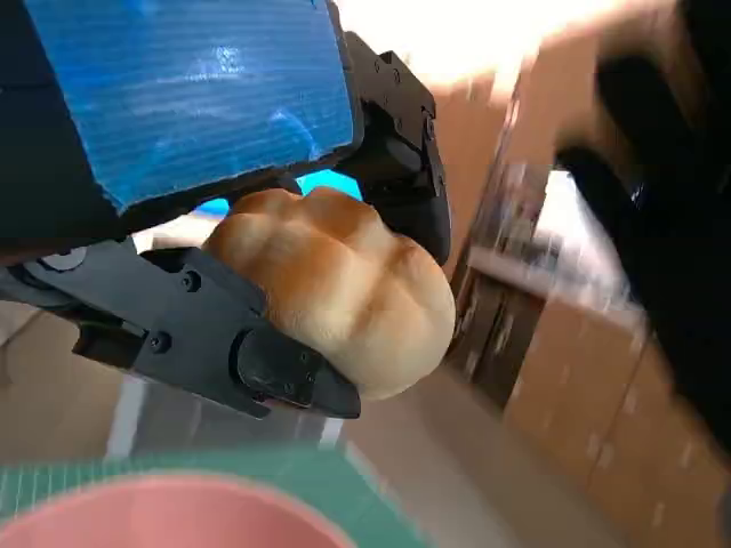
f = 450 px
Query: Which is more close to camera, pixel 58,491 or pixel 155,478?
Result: pixel 155,478
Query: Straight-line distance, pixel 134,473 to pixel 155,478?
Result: approximately 173 mm
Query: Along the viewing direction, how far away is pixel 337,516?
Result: approximately 407 mm
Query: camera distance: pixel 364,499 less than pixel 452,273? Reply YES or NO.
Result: YES
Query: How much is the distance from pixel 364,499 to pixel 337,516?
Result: approximately 43 mm
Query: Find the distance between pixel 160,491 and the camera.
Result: approximately 247 mm
